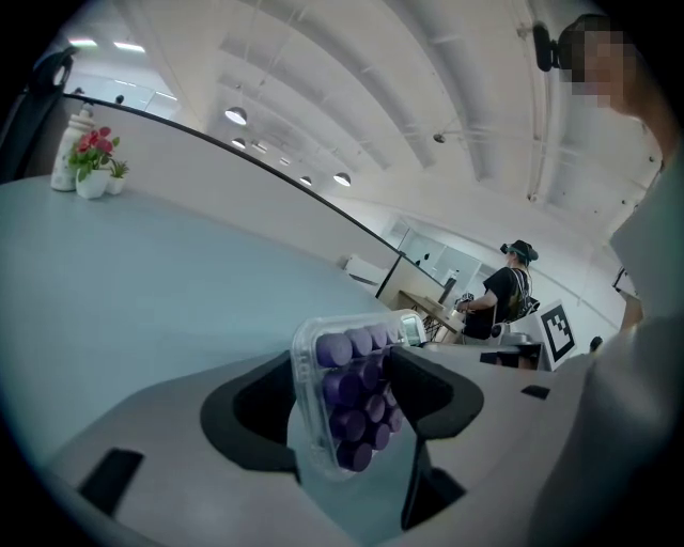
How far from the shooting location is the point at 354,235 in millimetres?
844

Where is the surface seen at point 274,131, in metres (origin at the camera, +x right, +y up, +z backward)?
(-2.431, 4.909, -4.378)

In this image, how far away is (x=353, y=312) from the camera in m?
0.419

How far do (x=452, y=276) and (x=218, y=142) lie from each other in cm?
367.7

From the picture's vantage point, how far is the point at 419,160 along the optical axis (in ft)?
10.947

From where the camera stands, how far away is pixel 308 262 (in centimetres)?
61.4

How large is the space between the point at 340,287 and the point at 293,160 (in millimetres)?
6616

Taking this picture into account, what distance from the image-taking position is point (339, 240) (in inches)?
31.70

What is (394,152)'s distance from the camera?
366.1cm

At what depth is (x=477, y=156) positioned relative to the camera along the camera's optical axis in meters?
2.135

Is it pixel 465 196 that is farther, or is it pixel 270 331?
pixel 465 196

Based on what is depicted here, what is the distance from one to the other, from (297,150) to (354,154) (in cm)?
233.7

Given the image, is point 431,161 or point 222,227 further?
point 431,161

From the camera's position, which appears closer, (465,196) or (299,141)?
(465,196)

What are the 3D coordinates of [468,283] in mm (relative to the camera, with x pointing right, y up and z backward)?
(3585, -366, -3933)

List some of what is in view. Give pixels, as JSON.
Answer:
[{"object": "calculator", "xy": [347, 396]}]

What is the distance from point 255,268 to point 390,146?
4784mm

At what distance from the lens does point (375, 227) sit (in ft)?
15.381
